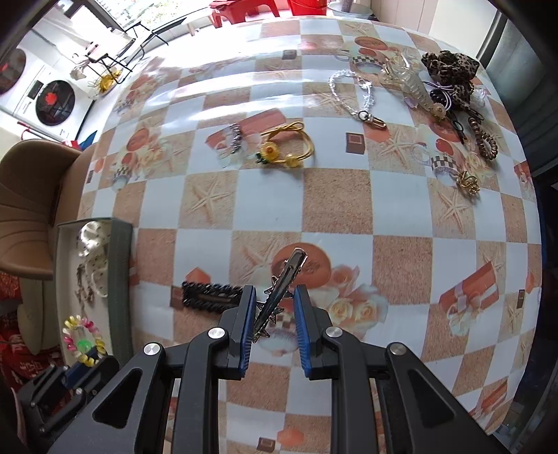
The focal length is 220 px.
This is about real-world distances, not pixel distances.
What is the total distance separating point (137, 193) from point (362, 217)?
0.270m

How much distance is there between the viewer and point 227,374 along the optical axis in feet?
0.204

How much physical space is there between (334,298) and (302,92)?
0.231 meters

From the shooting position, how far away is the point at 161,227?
0.737ft

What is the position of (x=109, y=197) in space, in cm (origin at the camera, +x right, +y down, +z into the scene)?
(-25.1, -6.4, 25.4)

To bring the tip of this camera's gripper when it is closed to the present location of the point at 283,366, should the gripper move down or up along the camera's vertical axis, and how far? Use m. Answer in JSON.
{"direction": "down", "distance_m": 0.085}

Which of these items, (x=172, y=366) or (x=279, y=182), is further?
(x=279, y=182)

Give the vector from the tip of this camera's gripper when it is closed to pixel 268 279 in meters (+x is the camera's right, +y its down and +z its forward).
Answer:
(-0.005, 0.001, 0.065)

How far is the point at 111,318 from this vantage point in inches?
7.36

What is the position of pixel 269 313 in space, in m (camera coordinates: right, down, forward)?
(-0.002, 0.044, 0.122)

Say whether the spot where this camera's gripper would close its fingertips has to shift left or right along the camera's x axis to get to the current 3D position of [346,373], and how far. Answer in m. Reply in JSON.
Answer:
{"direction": "right", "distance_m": 0.021}

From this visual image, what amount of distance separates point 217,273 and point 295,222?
9.0 centimetres

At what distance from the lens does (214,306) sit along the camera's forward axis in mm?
193

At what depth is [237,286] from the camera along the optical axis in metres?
0.192

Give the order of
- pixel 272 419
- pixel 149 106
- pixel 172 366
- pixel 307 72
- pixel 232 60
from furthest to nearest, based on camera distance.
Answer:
pixel 149 106 → pixel 232 60 → pixel 307 72 → pixel 272 419 → pixel 172 366

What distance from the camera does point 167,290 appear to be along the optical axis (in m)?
0.213

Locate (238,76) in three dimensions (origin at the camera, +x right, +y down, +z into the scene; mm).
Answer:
(-49, -226, 235)

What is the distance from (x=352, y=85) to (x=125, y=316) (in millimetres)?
405

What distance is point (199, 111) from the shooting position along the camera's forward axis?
238mm

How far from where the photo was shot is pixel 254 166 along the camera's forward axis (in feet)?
0.694

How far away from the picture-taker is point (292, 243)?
19.4 cm

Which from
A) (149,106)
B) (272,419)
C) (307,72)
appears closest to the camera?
(272,419)

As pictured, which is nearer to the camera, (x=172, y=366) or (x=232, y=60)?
(x=172, y=366)

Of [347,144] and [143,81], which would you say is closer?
[347,144]

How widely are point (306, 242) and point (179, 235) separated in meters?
0.134

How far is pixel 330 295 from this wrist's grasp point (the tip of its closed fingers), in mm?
73

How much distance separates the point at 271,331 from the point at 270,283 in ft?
0.149
